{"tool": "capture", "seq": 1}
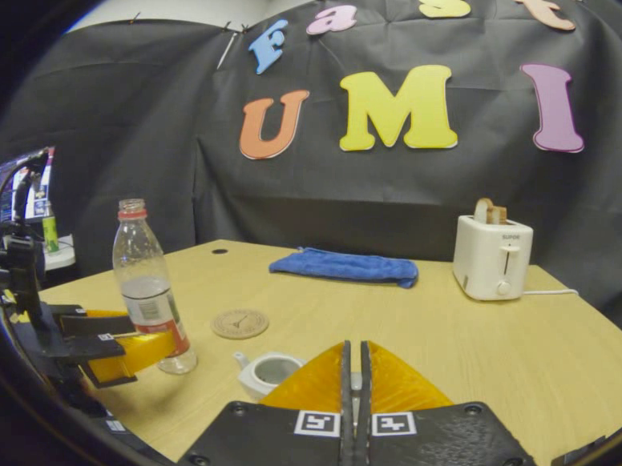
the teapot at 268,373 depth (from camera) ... 0.198 metres
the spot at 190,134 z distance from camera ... 1.110 metres
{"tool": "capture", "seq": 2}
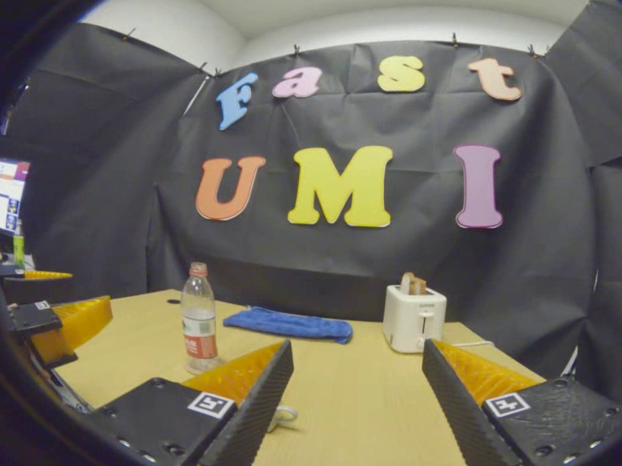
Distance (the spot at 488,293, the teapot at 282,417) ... 0.675 metres
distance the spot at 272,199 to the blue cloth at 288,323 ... 0.488 metres
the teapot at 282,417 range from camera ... 0.274 metres
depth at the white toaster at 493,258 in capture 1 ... 0.354 metres
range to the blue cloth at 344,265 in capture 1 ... 0.592 metres
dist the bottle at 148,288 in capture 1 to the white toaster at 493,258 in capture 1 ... 0.497 metres
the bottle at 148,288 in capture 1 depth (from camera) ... 0.205 metres
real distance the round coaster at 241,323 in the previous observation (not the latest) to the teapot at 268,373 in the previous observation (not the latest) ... 0.185 metres
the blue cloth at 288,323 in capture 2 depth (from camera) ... 0.669 metres
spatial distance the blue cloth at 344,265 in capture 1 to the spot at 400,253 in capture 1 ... 0.202 metres
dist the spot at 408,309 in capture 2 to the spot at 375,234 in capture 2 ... 0.319 metres
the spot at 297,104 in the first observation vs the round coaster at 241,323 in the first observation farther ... the spot at 297,104 in the first observation
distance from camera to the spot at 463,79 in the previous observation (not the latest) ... 0.482 metres
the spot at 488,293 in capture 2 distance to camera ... 0.605 metres
